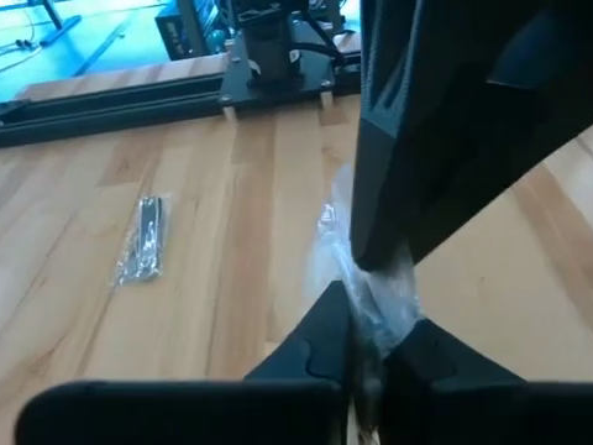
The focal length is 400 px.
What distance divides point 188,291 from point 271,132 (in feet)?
0.647

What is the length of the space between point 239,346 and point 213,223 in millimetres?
118

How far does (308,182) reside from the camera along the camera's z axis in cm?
34.3

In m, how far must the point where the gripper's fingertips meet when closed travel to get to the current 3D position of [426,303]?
0.146

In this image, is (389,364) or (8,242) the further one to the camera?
(8,242)

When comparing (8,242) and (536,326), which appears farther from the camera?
(8,242)

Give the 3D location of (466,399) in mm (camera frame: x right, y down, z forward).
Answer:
(20, 21, 46)

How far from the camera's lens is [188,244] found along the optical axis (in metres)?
0.314

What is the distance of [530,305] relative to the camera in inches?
8.78

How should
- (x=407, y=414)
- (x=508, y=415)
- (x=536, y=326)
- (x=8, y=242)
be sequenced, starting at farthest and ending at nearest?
(x=8, y=242) → (x=536, y=326) → (x=407, y=414) → (x=508, y=415)

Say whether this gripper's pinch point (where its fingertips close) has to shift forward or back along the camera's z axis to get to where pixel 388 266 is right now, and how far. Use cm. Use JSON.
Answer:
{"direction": "back", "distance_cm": 1.9}

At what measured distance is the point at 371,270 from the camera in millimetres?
91

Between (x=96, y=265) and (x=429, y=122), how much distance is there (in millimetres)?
305

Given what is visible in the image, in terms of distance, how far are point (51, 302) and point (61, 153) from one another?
0.224 m

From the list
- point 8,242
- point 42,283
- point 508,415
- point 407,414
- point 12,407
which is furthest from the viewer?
point 8,242

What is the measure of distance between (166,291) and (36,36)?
14.957ft

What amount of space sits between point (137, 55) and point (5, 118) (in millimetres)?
2883

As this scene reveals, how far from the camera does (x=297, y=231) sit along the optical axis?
303mm

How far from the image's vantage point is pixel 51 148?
0.470m

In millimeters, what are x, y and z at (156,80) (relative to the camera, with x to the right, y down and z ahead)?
(-187, -190, 551)

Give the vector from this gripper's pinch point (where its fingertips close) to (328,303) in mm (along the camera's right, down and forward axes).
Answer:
(-11, -2, -20)

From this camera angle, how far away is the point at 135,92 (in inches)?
20.02

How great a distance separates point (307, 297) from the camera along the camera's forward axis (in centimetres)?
25.7

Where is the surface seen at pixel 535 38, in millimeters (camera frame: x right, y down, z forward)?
(45, -34, 72)

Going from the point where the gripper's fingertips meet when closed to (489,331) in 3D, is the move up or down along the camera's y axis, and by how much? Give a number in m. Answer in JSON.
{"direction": "down", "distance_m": 0.041}

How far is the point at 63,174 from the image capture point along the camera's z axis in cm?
42.4
